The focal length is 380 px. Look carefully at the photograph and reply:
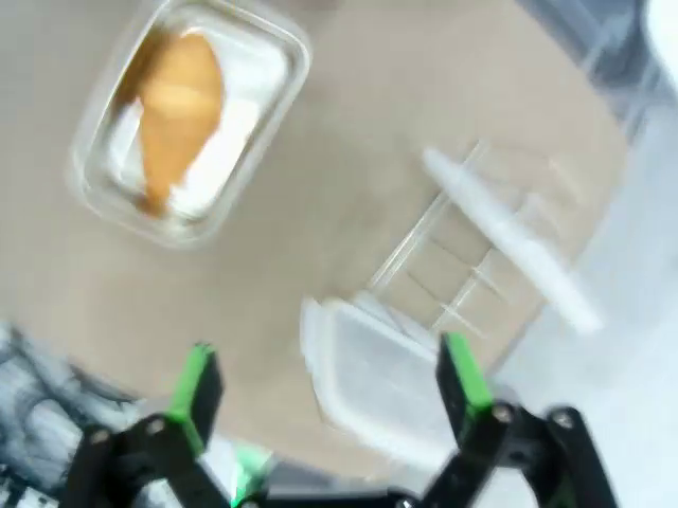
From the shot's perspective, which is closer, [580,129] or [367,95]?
[367,95]

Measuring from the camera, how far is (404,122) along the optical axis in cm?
33.1

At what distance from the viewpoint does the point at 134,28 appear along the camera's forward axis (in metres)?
0.26

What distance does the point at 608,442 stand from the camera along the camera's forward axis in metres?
0.92

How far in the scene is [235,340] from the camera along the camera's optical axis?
36.3 cm

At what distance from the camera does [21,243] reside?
29.4 cm

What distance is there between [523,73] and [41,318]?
573 mm

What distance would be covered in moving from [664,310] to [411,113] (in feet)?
4.16

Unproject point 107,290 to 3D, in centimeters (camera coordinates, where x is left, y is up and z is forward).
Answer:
(22.8, -2.9, 32.4)

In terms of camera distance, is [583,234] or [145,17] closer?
[145,17]

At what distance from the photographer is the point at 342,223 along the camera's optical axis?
1.144 ft

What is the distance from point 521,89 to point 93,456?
0.43m

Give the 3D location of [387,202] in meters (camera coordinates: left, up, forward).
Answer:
(-0.041, 0.053, 0.351)

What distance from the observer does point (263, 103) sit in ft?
0.99

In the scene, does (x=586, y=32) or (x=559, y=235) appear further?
(x=586, y=32)

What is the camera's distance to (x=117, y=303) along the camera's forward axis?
0.33 meters

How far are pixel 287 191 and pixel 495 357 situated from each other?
0.31 metres
